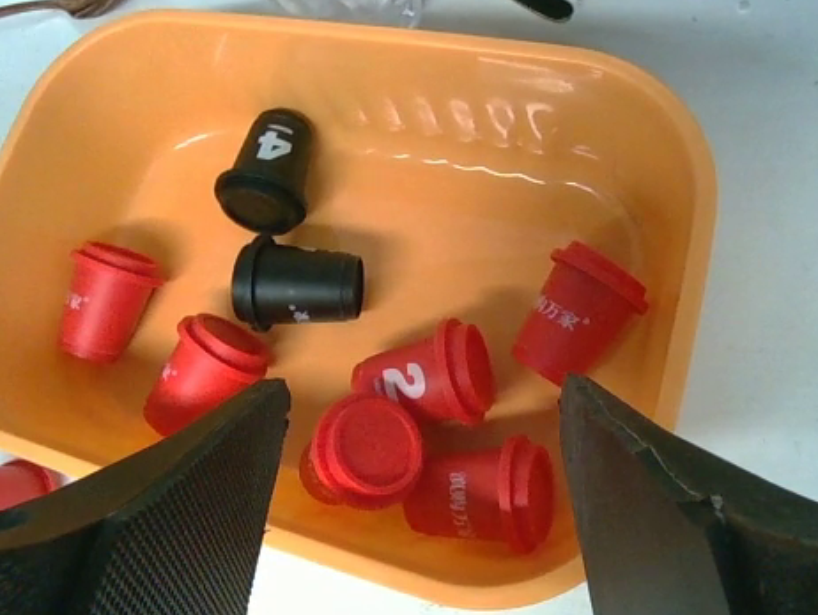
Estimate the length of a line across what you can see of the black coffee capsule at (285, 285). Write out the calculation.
Actual size ≈ 4.7 cm
Endpoints: (233, 281), (362, 291)
Apparent size = √((362 - 233)² + (291 - 281)²) = 129 px
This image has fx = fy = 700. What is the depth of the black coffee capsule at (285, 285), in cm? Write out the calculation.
Distance = focal length × actual size / apparent size = 700 × 4.7 / 129 = 25.5 cm
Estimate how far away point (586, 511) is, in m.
0.13
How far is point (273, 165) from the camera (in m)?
0.26
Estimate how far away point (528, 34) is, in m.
0.29
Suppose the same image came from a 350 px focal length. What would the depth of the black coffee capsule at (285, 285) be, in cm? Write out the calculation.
Distance = focal length × actual size / apparent size = 350 × 4.7 / 129 = 12.8 cm
